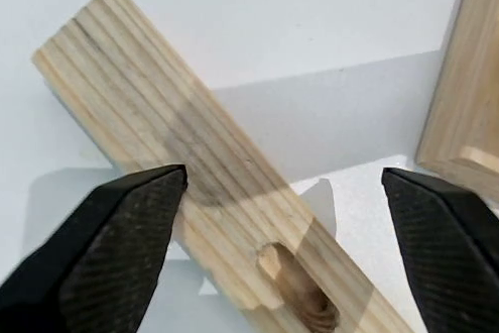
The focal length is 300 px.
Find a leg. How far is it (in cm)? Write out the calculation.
Pixel: (155, 98)
Opposite edges: (198, 263), (288, 185)
Size in pixels = √((288 - 198)² + (263 - 185)²) = 119 px
Physical size ≈ 4.0 cm
Distance = focal length × physical size / size in pixels = 300 × 4.0 / 119 = 10.1 cm
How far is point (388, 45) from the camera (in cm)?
14.7
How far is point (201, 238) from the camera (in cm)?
10.2
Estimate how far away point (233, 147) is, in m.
0.108
